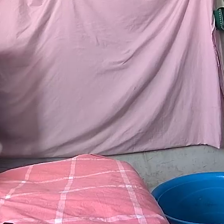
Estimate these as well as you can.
Input: How far into the scene is the point at (163, 161), counting from the camera (meters)? Digits only.
Output: 1.39
Input: At what distance from the camera does the point at (123, 87) appear (meters)? Digits only.
Output: 1.30
Input: What is the distance between the camera and the point at (37, 104) (meters)? Digits only.
Output: 1.30
Input: camera to the blue plastic tub at (214, 209) longer than camera to the point at (53, 67)?
Output: No.
Input: How far away from the viewer does the point at (162, 203) sit (meters)? Digits only.
Output: 0.49
Input: How far into the scene is the point at (123, 43), counting from the camera (meters)? Digits only.
Output: 1.31
